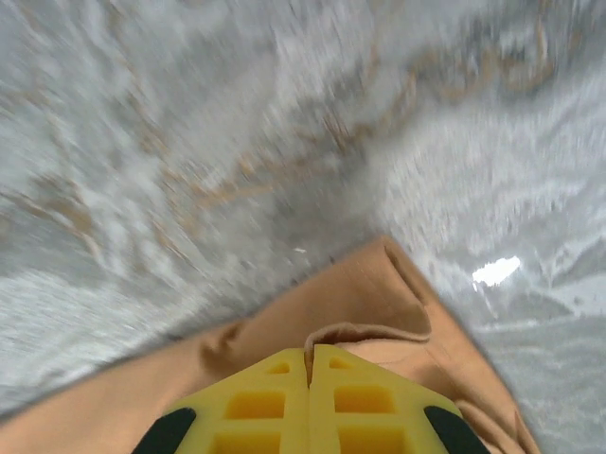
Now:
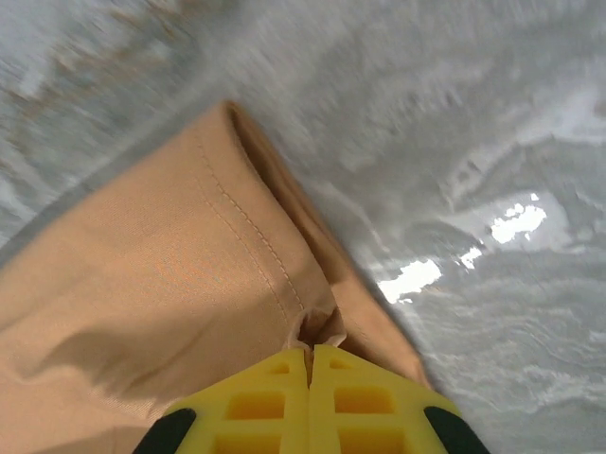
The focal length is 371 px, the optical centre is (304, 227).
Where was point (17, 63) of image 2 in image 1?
[204, 164]
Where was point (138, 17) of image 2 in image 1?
[318, 137]
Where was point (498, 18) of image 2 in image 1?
[591, 154]
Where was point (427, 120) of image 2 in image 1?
[536, 220]
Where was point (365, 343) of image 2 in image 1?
[471, 391]
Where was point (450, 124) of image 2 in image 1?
[552, 223]
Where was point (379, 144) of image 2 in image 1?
[498, 235]
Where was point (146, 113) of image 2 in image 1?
[311, 207]
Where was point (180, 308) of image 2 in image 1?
hidden
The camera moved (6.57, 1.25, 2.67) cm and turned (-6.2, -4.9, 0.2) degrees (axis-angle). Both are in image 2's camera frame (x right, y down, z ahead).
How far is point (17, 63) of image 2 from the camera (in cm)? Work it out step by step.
Match in image 1: (204, 164)
Lens distortion: small
With the camera's turn undone = (204, 164) rotated by (6.2, 4.9, -0.2) degrees = (235, 124)
Shift in x = 235 - 17 = 218 px
Pixels from centre = 235 - 304 = -69 px
Depth = (focal length * move right - pixels from centre * move ahead) / shift = (371 * 6.57 - (-69) * 2.67) / 218 = (2437.47 - (-184.23)) / 218 = 2621.7 / 218 = 12.0 cm
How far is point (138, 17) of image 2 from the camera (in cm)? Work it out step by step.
Match in image 1: (318, 137)
Lens distortion: small
With the camera's turn undone = (318, 137) rotated by (6.2, 4.9, -0.2) degrees = (351, 92)
Shift in x = 351 - 138 = 213 px
Pixels from centre = 351 - 304 = 47 px
Depth = (focal length * move right - pixels from centre * move ahead) / shift = (371 * 6.57 - 47 * 2.67) / 213 = (2437.47 - 125.49) / 213 = 2311.98 / 213 = 10.9 cm
